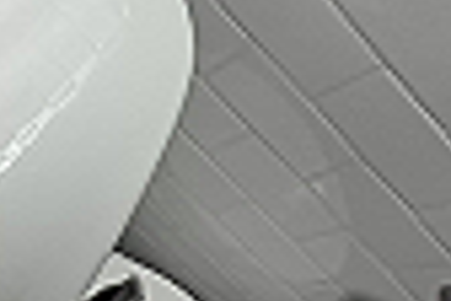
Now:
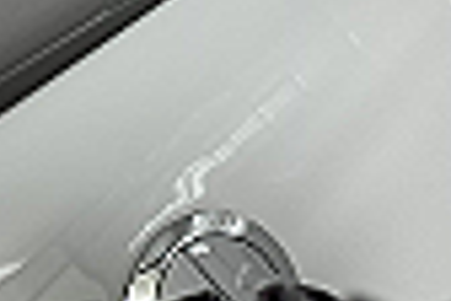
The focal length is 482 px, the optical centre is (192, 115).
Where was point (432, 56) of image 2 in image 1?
out of view
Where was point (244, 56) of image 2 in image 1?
out of view
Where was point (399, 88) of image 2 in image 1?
out of view
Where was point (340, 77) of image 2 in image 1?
out of view
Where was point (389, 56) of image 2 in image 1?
out of view
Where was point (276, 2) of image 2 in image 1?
out of view
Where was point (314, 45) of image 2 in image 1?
out of view
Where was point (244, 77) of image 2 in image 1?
out of view
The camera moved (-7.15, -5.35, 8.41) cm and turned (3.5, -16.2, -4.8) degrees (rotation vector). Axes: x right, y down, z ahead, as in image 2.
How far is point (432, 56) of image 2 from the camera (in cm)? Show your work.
Match in image 1: out of view, so can't triangulate
Depth by eye ≈ 23.4 cm
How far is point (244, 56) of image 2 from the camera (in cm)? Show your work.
Match in image 1: out of view, so can't triangulate
Depth by eye ≈ 19.8 cm
